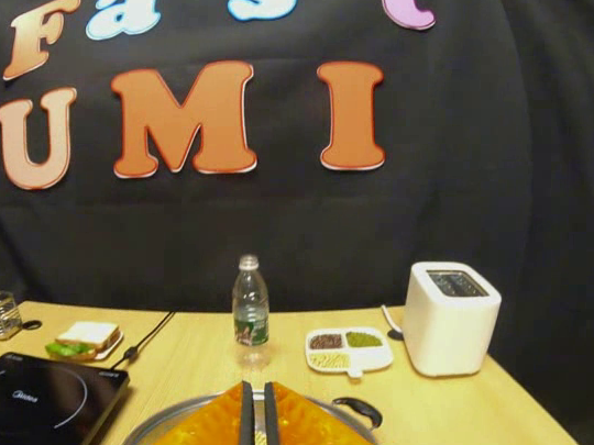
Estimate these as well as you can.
Input: the depth at the spot at pixel <329, 76>? (Unit: meters)
Output: About 0.848 metres
Input: 2 metres: is the spot at pixel <374, 320> farther than that from the camera?
Output: No
Input: Would the spot at pixel <408, 240> be more than 1.8 metres from the camera in this shot?
Output: No
